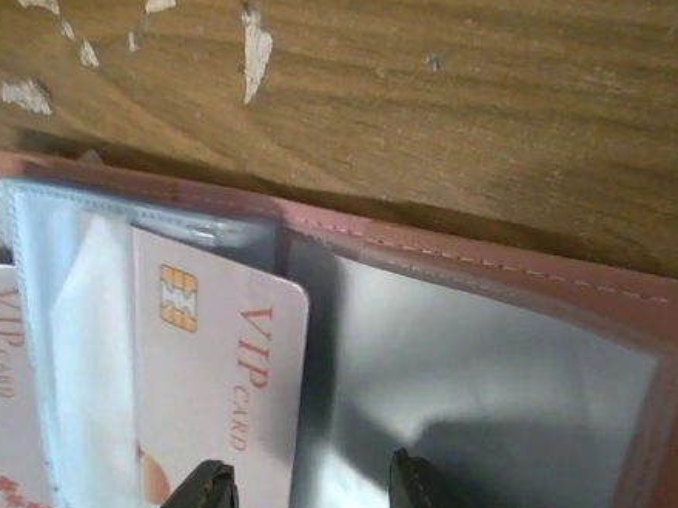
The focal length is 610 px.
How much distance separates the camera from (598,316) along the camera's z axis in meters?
0.081

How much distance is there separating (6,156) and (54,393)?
6.0 cm

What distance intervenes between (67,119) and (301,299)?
7.9 centimetres

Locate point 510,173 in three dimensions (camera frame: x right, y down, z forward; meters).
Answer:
(0.024, -0.011, 0.086)

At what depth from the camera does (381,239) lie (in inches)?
3.82

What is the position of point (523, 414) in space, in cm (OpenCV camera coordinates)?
(2.6, 2.3, 8.6)

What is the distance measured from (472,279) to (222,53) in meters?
0.059

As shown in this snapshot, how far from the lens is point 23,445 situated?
14.7cm

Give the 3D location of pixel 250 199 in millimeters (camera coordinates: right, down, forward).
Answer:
(-16, -10, 110)

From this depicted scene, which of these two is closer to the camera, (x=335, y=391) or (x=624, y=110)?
(x=624, y=110)

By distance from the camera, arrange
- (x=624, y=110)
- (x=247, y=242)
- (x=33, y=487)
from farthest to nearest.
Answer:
(x=33, y=487) > (x=247, y=242) > (x=624, y=110)

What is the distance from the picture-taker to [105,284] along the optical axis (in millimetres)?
120

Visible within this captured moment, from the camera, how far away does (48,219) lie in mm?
124

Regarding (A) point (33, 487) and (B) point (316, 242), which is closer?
(B) point (316, 242)

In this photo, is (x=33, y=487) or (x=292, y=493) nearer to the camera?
(x=292, y=493)

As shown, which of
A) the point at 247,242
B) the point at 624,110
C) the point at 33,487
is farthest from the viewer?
the point at 33,487

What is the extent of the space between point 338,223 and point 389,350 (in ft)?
0.073

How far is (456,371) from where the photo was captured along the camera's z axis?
0.091 metres

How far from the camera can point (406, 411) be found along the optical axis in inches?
3.79

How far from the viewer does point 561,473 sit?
0.085 metres

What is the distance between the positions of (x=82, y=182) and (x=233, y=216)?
47mm

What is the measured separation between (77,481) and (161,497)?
0.105 feet

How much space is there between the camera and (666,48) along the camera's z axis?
2.91 inches
